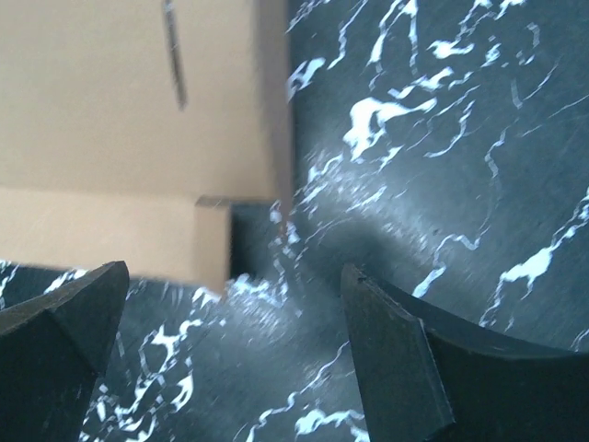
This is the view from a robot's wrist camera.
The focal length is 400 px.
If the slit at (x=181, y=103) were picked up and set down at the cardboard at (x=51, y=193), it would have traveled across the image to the left.
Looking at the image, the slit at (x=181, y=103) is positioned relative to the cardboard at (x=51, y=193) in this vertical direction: up.
